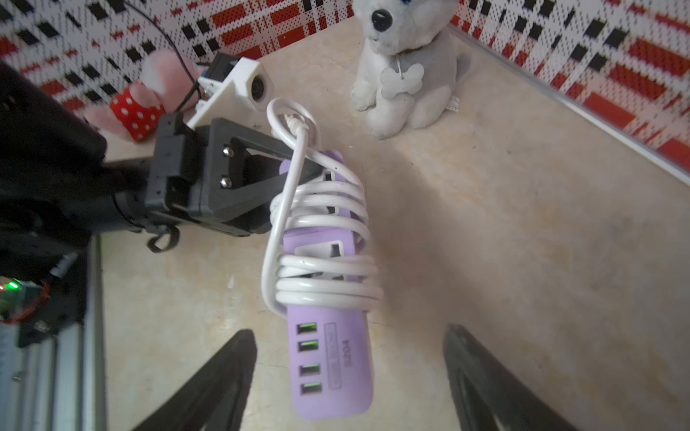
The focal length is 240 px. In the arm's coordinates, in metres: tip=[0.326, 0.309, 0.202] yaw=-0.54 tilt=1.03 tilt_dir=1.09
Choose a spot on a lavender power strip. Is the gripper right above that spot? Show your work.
Lavender power strip: at (327, 333)
Where the gripper would land: (357, 357)
Error right in the picture ≈ -0.017 m
Error up in the picture ≈ 0.011 m
Picture right, in the arm's axes = (cos(yaw), sin(yaw)) = (cos(-0.54), sin(-0.54)) = (0.858, -0.514)
Picture up, in the arm's axes = (-sin(yaw), cos(yaw)) = (0.514, 0.858)
Move = error right × picture right + error up × picture up = -0.017 × (0.858, -0.514) + 0.011 × (0.514, 0.858) = (-0.009, 0.018) m
Target = tip + move = (0.326, 0.309) + (-0.009, 0.018) = (0.317, 0.327) m
Length of the move = √((-0.009)² + 0.018²) = 0.02012 m
Lined up (within 0.02 m)? 0.02012 ≥ 0.02, so no
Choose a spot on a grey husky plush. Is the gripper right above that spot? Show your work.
Grey husky plush: at (408, 70)
Where the gripper would land: (357, 357)
Error right in the picture ≈ 0.066 m
Error up in the picture ≈ 0.285 m
Picture right, in the arm's axes = (cos(yaw), sin(yaw)) = (cos(-0.54), sin(-0.54)) = (0.858, -0.514)
Picture up, in the arm's axes = (-sin(yaw), cos(yaw)) = (0.514, 0.858)
Move = error right × picture right + error up × picture up = 0.066 × (0.858, -0.514) + 0.285 × (0.514, 0.858) = (0.203, 0.211) m
Target = tip + move = (0.326, 0.309) + (0.203, 0.211) = (0.529, 0.520) m
Length of the move = √(0.203² + 0.211²) = 0.293 m
Lined up (within 0.02 m)? 0.293 ≥ 0.02, so no
